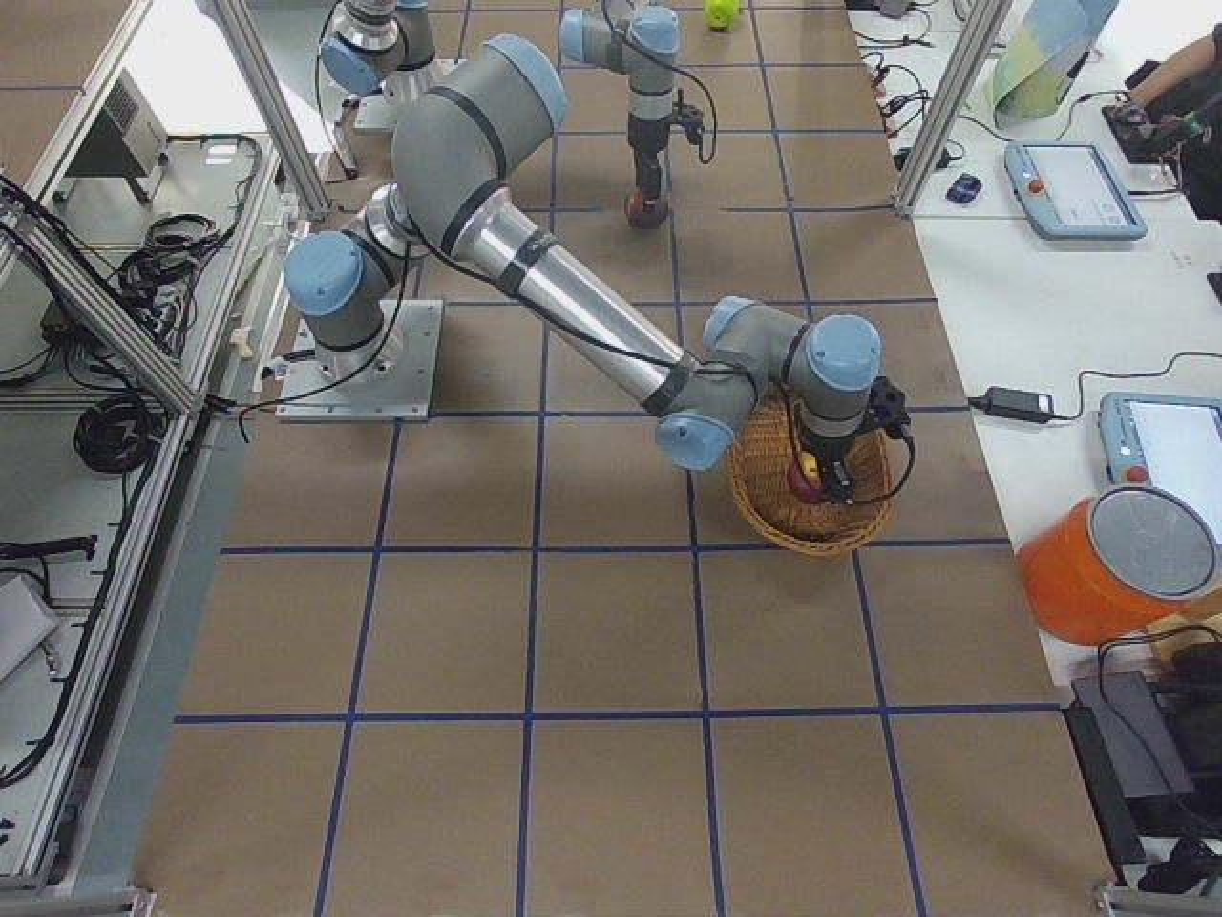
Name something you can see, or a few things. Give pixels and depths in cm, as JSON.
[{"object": "aluminium frame post", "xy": [974, 41], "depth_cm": 110.2}, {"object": "grey control box", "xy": [128, 134], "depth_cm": 220.4}, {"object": "coiled black cable", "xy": [111, 434], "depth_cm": 198.9}, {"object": "dark blue mouse", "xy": [967, 188], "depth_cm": 153.3}, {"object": "black power adapter", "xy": [1011, 404], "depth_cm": 125.5}, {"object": "rolled poster", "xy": [1047, 46], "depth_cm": 148.6}]
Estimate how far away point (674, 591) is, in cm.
103.0
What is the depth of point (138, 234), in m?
2.302
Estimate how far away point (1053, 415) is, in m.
1.259
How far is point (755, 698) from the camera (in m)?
0.955
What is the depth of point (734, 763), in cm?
91.4
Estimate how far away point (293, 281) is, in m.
1.023
